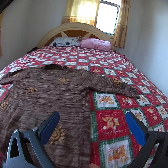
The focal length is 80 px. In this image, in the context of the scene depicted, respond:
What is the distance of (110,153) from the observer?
0.126 meters

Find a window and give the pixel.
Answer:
[108,18]

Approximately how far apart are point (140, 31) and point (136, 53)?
2.248 ft

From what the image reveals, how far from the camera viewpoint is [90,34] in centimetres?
150.0

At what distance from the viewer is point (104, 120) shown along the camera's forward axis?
20.1 cm

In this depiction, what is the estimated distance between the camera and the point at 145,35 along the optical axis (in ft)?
3.998

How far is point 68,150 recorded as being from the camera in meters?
0.129

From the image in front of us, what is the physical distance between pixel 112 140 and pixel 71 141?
10.2 cm

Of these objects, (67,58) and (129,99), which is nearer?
(129,99)

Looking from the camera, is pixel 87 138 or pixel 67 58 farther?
pixel 67 58

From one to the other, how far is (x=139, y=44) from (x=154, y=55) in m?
0.655

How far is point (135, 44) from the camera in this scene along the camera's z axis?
1.599 m

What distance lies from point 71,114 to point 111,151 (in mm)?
148

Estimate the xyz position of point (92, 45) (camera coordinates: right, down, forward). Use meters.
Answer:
(0.132, -0.677, 1.278)

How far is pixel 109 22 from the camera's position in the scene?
1402 millimetres

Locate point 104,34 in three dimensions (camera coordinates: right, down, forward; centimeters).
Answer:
(42.8, -111.0, 147.5)

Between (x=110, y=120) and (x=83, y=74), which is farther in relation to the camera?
(x=83, y=74)

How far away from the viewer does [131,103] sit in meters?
0.268
